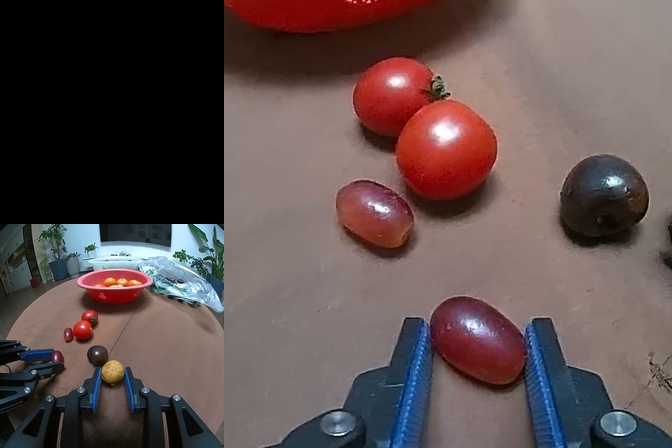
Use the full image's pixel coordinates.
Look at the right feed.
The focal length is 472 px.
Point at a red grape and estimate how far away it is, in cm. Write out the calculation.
Position in the image: (477, 340)
Edges: (459, 373), (497, 310)
Size in pixels = √((497 - 459)² + (373 - 310)²) = 74 px
Physical size ≈ 2.2 cm
Distance from the camera = focal length × physical size / size in pixels = 472 × 2.2 / 74 = 14.0 cm
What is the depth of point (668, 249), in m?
0.173
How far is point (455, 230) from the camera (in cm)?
17.4
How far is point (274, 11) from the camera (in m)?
0.210
